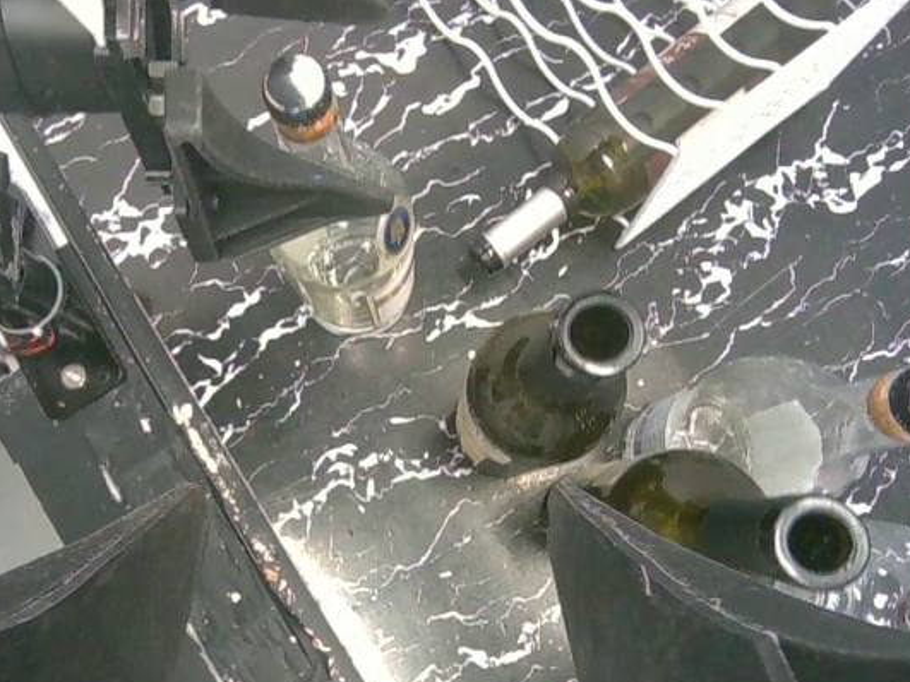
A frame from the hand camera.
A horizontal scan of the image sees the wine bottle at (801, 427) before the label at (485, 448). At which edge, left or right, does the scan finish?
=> left
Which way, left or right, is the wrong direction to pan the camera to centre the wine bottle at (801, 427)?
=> left
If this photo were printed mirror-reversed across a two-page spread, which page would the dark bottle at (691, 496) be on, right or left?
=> left
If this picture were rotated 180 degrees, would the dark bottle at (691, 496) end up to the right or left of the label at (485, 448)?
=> left
